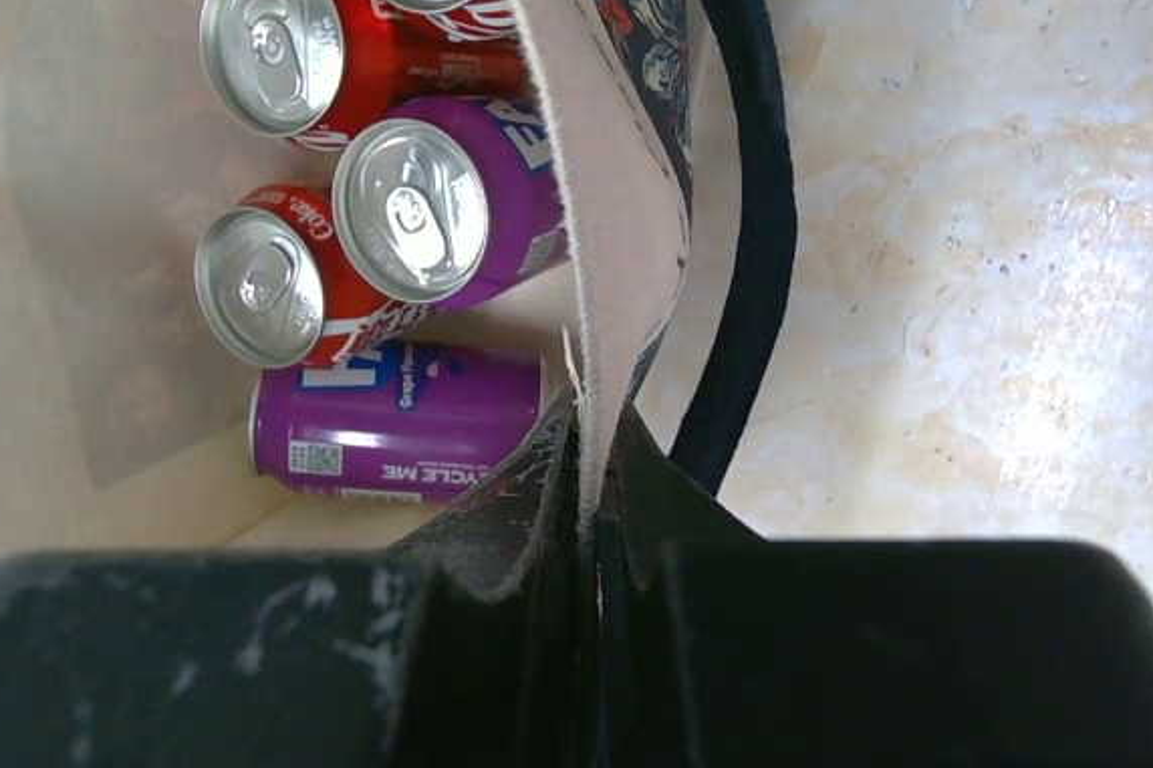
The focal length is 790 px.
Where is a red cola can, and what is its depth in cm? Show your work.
Pixel: (283, 295)
Edges: (228, 213), (352, 356)
Size in pixels = sqrt((352 - 228)**2 + (356 - 213)**2) = 189 px
Physical size ~ 6.1 cm
Distance = focal length * physical size / size in pixels = 790 * 6.1 / 189 = 25.5 cm
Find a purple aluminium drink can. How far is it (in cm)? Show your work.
Pixel: (408, 420)
Edges: (390, 497), (402, 344)
Size in pixels = sqrt((402 - 390)**2 + (497 - 344)**2) = 153 px
Physical size ~ 5.8 cm
Distance = focal length * physical size / size in pixels = 790 * 5.8 / 153 = 29.9 cm
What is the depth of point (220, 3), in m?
0.234
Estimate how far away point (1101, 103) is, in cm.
25.9
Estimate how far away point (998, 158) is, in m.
0.273
